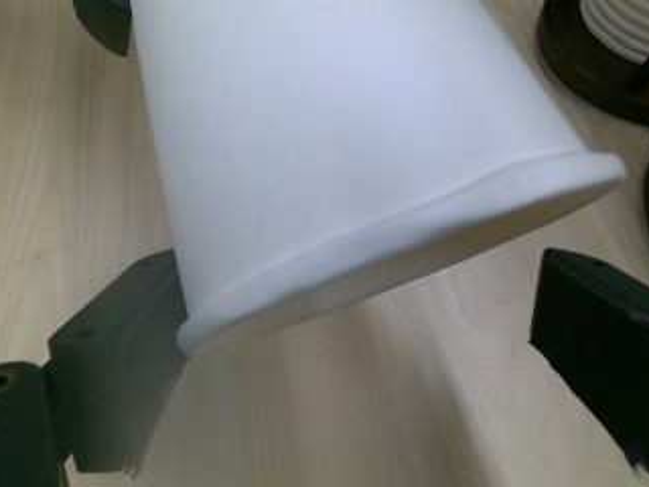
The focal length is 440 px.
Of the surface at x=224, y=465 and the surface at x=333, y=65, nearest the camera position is the surface at x=333, y=65.
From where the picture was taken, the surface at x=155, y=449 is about 6 inches away.
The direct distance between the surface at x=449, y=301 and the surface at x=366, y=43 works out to 4 inches.
